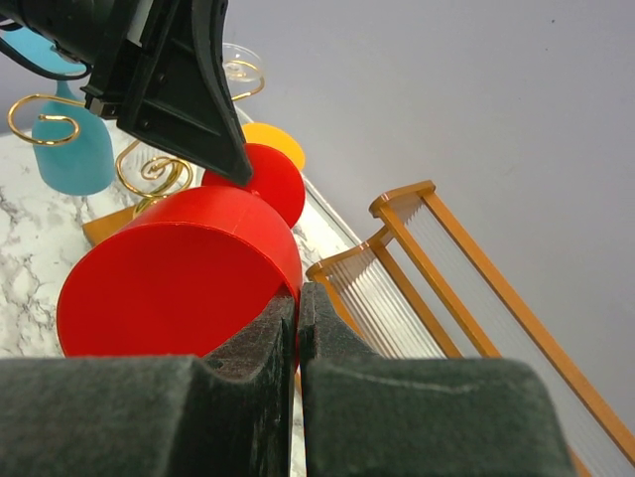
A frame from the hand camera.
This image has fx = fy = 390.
I want to know how far the spot at pixel x=111, y=51 is from the camera. (in cm) -> 21.4 cm
What is the depth value of the spot at pixel x=573, y=203? (in cm) -> 52.6 cm
How far is the spot at pixel x=111, y=51 located from the spot at pixel x=76, y=209? (in cm) -> 51.7 cm
Camera distance of the spot at pixel x=76, y=209? (in cm) -> 64.1 cm
